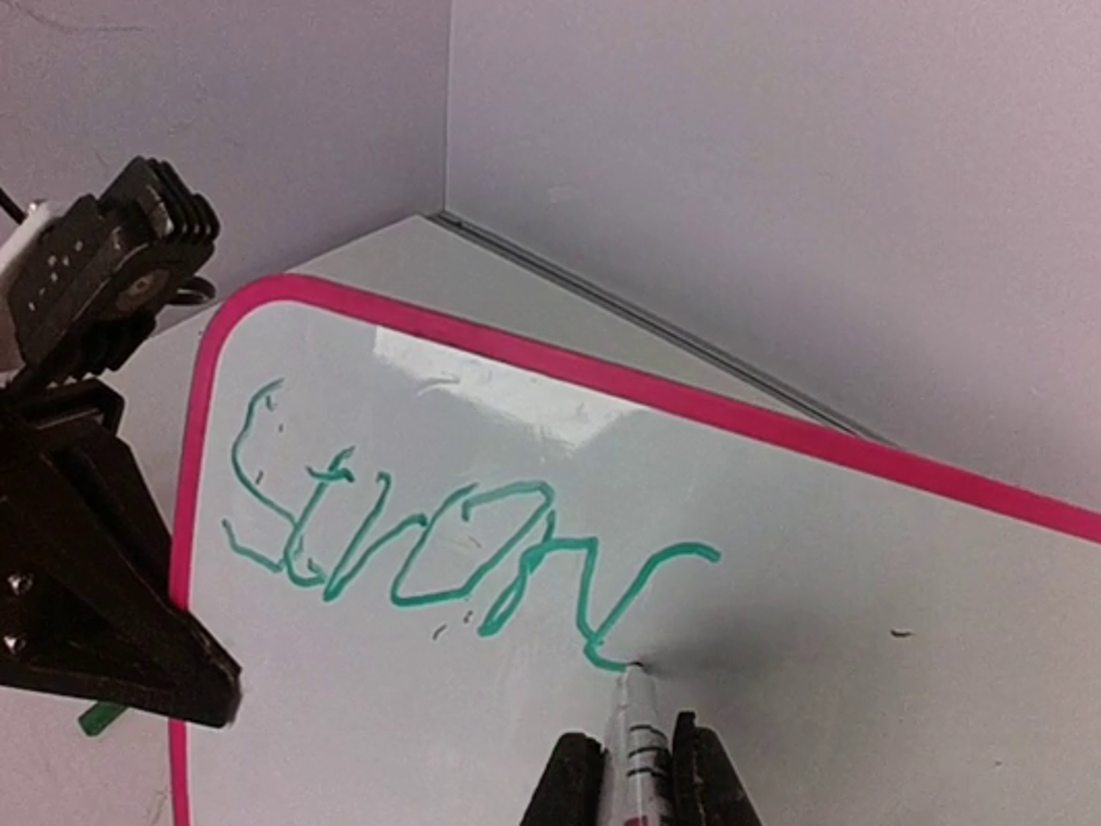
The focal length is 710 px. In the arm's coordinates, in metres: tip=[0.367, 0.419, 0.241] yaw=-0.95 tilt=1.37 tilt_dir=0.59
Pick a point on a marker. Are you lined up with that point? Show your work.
Marker: pixel (642, 758)
Spot straight below the gripper: (649, 759)
Error right in the picture ≈ -0.003 m
Error up in the picture ≈ -0.006 m
Picture right, in the arm's axes = (cos(yaw), sin(yaw)) = (cos(-0.95), sin(-0.95)) = (0.582, -0.813)
Picture up, in the arm's axes = (-sin(yaw), cos(yaw)) = (0.813, 0.582)
Move = error right × picture right + error up × picture up = -0.003 × (0.582, -0.813) + (-0.006) × (0.813, 0.582) = (-0.007, -0.001) m
Target = tip + move = (0.367, 0.419) + (-0.007, -0.001) = (0.360, 0.418) m
Length of the move = √((-0.007)² + (-0.001)²) = 0.007 m
Lined up (within 0.02 m)? 0.007 < 0.02, so yes
